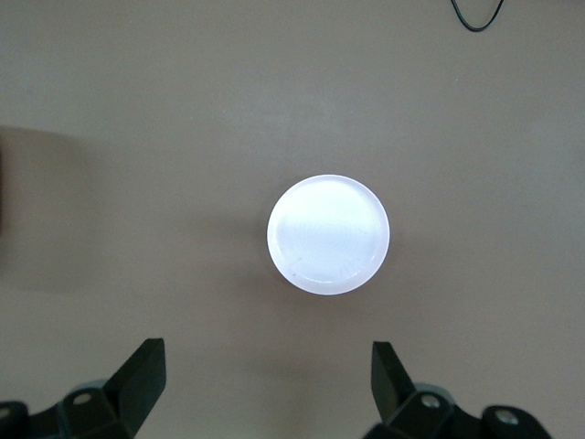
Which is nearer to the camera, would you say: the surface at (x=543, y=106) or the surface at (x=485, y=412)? The surface at (x=485, y=412).
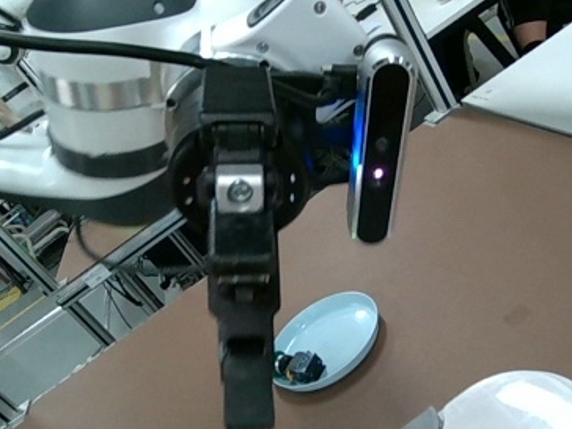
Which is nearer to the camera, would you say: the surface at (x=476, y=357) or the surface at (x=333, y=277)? The surface at (x=476, y=357).
